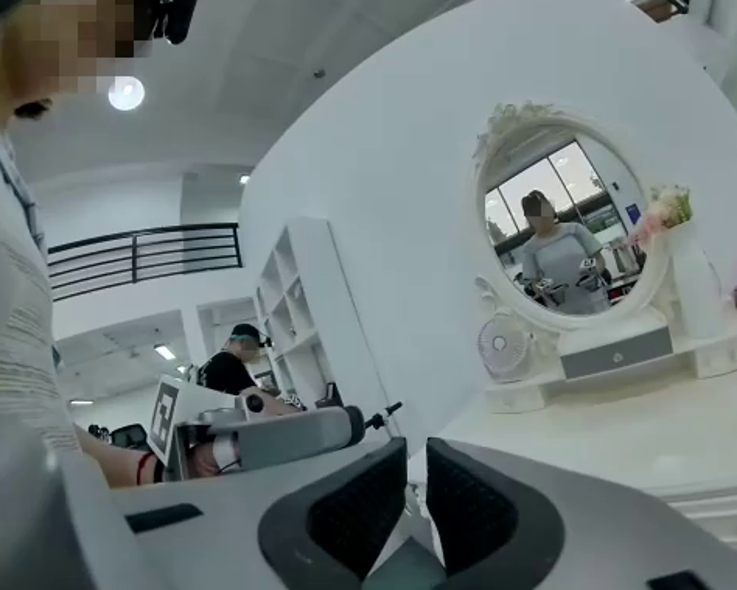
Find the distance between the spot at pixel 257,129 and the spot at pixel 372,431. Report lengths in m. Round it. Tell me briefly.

About 5.28 meters.

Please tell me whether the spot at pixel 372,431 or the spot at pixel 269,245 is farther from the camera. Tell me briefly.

I'd go with the spot at pixel 269,245.

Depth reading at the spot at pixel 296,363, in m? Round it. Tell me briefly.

Roughly 1.71 meters.

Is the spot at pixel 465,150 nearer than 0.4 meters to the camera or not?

No.

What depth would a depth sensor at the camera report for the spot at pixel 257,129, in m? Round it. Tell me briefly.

Maybe 4.00 meters.

